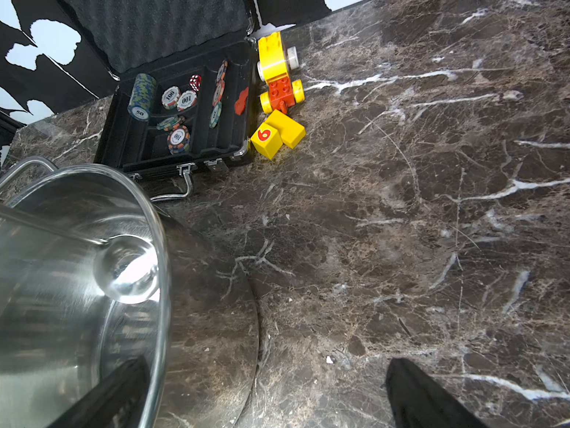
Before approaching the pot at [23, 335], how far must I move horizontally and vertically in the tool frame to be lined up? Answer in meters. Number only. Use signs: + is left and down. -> (0.257, 0.125)
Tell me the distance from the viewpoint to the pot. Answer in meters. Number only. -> 0.263
